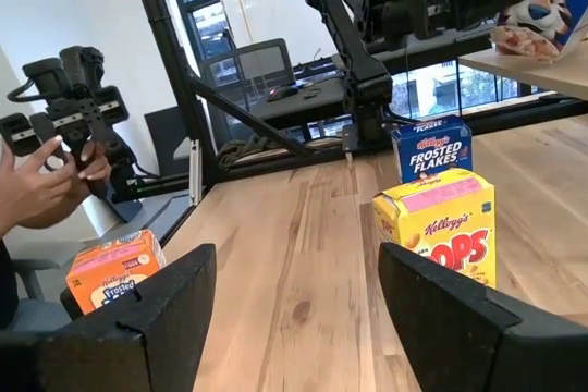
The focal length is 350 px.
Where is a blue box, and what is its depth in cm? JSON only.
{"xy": [431, 143], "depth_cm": 37.5}
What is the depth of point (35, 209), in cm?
48.4
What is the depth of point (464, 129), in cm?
36.7
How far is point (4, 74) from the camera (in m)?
2.272
